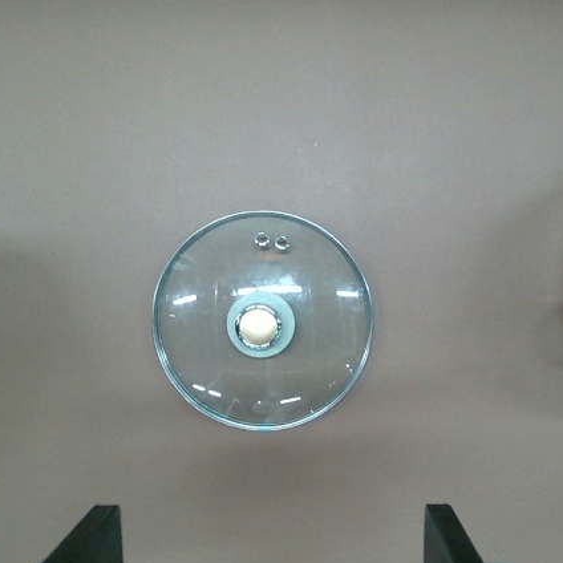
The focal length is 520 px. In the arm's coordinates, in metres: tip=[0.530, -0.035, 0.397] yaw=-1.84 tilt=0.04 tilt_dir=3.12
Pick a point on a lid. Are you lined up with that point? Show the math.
Lid: at (263, 310)
Spot straight below the gripper: (293, 336)
Error right in the picture ≈ -0.029 m
Error up in the picture ≈ 0.031 m
Picture right, in the arm's axes = (cos(yaw), sin(yaw)) = (cos(-1.84), sin(-1.84)) = (-0.266, -0.964)
Picture up, in the arm's axes = (-sin(yaw), cos(yaw)) = (0.964, -0.266)
Move = error right * picture right + error up * picture up = -0.029 * (-0.266, -0.964) + 0.031 * (0.964, -0.266) = (0.038, 0.020) m
Goal = tip + move = (0.530, -0.035) + (0.038, 0.020) = (0.568, -0.015) m
Length of the move = sqrt(0.038^2 + 0.020^2) = 0.043 m
Lined up (within 0.02 m)? 0.043 >= 0.02, so no
